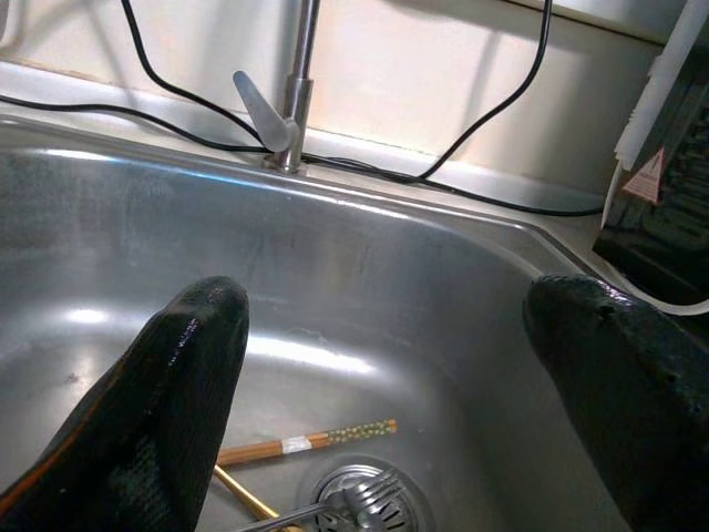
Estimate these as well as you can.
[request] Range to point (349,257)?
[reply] about 39.3 centimeters
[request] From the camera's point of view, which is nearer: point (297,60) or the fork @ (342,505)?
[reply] the fork @ (342,505)
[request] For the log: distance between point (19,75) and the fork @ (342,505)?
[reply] about 50.6 centimeters
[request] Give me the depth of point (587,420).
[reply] about 8.0 centimeters
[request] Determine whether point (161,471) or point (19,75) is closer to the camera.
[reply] point (161,471)
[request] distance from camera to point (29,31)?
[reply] about 44.3 centimeters
